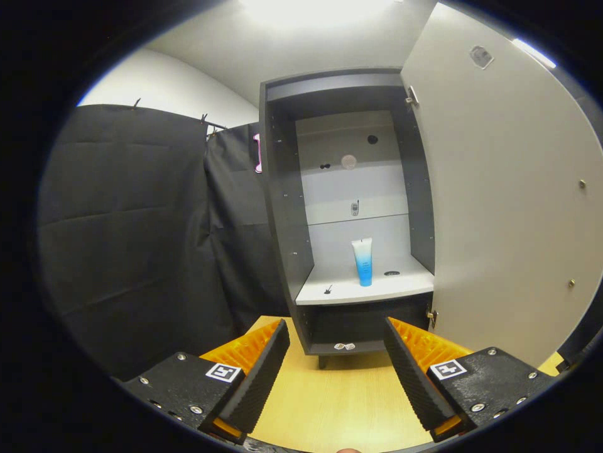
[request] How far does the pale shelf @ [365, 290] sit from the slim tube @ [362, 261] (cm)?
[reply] 8.1
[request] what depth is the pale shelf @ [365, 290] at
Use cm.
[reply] 42.3
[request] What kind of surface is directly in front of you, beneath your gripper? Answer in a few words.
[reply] A light wooden surface
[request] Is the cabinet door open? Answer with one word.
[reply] Yes
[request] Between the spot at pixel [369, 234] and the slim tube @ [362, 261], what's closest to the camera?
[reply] slim tube @ [362, 261]
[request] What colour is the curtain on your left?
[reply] The curtain on the left is black.
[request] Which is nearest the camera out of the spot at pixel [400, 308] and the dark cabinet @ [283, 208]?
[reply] dark cabinet @ [283, 208]
